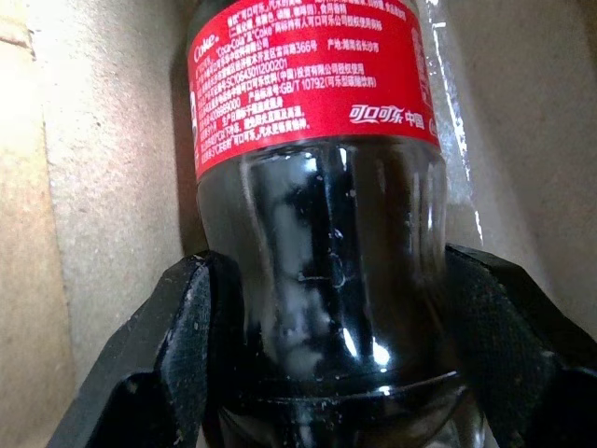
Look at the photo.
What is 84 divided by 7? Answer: It is 12
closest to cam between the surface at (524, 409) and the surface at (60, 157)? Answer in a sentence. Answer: Comparing the surface at (524, 409) and the surface at (60, 157), the smaller distance from the camera belongs to the surface at (524, 409).
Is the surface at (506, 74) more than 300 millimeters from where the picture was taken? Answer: No
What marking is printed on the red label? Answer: White text, mostly Chinese characters
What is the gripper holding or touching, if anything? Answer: The gripper's black fingers are around the lower part of a bottle of dark soda.
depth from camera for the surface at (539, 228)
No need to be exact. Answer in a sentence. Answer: The scene depth at the surface at (539, 228) is 122 millimeters.
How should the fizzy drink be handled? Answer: Grip it gently and avoid shaking it
